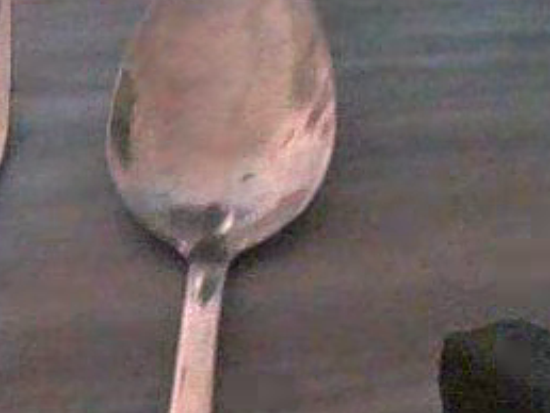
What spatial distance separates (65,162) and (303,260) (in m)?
0.05

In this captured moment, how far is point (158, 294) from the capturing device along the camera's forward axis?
5.30 inches

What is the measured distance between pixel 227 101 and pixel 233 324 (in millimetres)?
47

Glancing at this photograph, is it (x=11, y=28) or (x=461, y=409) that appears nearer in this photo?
(x=461, y=409)

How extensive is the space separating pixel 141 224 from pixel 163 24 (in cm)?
4.8

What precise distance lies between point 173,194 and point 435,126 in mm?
54

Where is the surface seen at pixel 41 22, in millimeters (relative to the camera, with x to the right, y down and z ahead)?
(-53, -41, 193)

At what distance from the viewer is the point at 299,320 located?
132 mm

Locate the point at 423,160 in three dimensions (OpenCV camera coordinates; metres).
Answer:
(0.026, -0.008, 0.162)

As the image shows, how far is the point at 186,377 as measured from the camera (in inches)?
4.74

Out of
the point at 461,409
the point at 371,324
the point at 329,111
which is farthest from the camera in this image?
the point at 329,111

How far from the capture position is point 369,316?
134mm

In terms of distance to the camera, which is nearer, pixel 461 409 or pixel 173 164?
pixel 461 409

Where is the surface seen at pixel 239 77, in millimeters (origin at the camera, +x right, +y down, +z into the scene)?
(-7, -24, 163)

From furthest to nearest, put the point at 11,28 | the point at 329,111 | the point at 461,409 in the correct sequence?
the point at 11,28 > the point at 329,111 > the point at 461,409

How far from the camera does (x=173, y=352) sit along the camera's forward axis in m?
0.13

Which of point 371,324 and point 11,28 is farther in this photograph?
point 11,28

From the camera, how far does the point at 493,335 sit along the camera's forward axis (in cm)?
10.2

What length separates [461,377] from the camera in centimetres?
10.4

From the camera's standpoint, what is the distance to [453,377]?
0.11 meters

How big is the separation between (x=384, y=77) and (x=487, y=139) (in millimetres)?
25

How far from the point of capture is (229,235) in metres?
0.14
